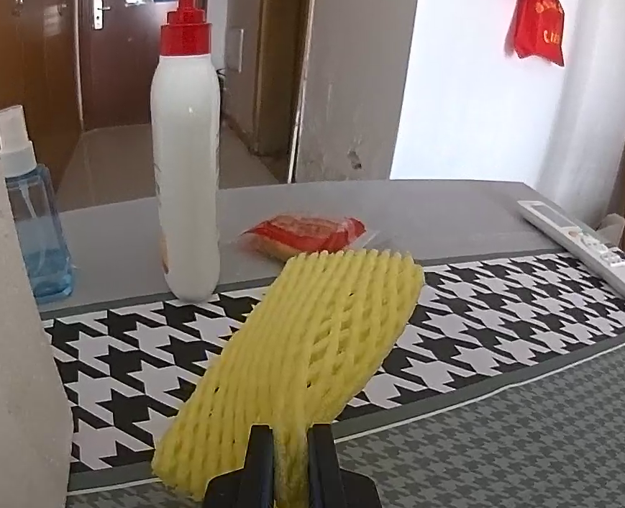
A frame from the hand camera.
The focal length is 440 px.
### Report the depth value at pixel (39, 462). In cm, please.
approximately 12.5 centimetres

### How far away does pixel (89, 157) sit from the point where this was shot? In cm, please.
approximately 269.9 centimetres

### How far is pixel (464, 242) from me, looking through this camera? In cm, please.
approximately 38.3 centimetres

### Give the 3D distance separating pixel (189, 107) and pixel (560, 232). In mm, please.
approximately 369 millimetres

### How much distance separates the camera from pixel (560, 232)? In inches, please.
approximately 15.9 inches

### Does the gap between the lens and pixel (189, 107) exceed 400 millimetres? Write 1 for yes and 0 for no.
0

